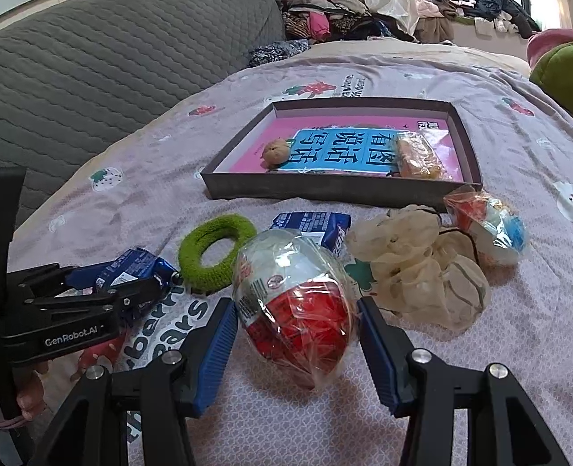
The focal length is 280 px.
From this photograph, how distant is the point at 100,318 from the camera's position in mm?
123

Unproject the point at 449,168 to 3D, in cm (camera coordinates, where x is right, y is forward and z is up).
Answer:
(18.1, 26.0, 7.2)

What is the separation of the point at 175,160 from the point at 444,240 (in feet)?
1.336

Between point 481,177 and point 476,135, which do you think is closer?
point 481,177

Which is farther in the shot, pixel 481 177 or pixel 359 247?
pixel 481 177

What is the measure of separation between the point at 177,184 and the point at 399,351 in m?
0.349

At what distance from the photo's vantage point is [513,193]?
215 millimetres

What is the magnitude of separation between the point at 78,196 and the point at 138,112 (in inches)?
18.19

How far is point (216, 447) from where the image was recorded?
0.366 ft

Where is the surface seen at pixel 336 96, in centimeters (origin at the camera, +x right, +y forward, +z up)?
(9.8, 49.2, 27.3)

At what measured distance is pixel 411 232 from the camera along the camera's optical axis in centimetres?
14.1

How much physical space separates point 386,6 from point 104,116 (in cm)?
219.8

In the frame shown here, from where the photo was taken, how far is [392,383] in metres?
0.065

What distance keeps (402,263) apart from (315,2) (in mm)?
2031

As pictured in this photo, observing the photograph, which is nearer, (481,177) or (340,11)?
(481,177)

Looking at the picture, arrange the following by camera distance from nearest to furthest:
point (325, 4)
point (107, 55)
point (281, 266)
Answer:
1. point (281, 266)
2. point (107, 55)
3. point (325, 4)

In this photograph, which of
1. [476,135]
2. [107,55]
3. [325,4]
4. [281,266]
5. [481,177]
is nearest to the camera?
[281,266]

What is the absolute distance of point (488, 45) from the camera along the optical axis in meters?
1.574

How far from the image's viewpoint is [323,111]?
422 millimetres

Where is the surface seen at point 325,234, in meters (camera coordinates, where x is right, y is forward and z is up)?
(0.028, 0.196, -0.001)

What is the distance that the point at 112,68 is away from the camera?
1.991 feet

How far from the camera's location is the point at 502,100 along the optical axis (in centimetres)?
37.1

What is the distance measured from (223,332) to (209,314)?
0.112m
